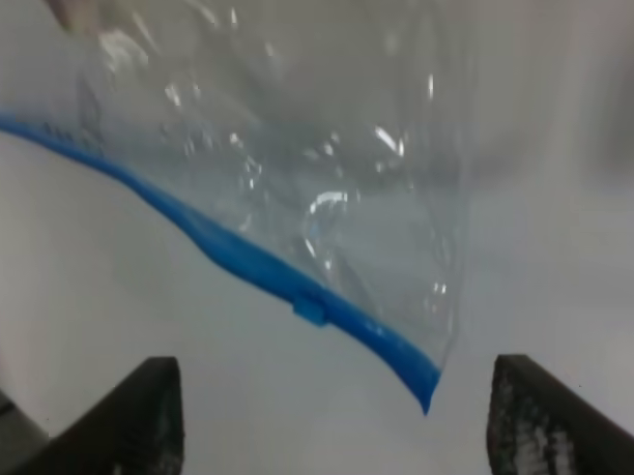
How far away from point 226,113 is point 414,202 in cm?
8.2

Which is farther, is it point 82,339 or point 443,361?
point 82,339

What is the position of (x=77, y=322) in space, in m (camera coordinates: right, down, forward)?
(-0.145, 0.051, 0.379)

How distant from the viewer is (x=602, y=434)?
9.2 cm

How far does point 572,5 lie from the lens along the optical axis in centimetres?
14.3

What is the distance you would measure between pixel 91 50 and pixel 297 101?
11.6cm

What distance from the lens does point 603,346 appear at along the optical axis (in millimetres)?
166

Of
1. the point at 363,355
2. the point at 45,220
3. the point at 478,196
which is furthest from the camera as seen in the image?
the point at 45,220

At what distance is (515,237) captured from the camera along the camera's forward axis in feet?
0.564

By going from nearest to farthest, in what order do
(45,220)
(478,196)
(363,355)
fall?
(478,196) < (363,355) < (45,220)

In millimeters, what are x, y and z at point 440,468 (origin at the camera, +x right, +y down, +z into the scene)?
(43, 81, 221)

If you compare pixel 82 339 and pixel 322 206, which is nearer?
pixel 322 206

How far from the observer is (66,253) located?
0.357 meters

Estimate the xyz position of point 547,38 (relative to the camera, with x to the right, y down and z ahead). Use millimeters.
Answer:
(54, -47, 149)

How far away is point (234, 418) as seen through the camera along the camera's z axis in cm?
30.0

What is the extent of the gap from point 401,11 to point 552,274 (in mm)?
82

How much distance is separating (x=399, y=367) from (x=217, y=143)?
0.123 metres

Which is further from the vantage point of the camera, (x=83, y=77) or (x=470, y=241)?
(x=83, y=77)

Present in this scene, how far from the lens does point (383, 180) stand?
19.3 centimetres

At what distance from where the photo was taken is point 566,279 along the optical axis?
167 mm

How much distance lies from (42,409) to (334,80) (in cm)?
39.1

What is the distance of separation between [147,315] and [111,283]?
3.1 cm

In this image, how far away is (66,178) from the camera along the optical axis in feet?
1.071
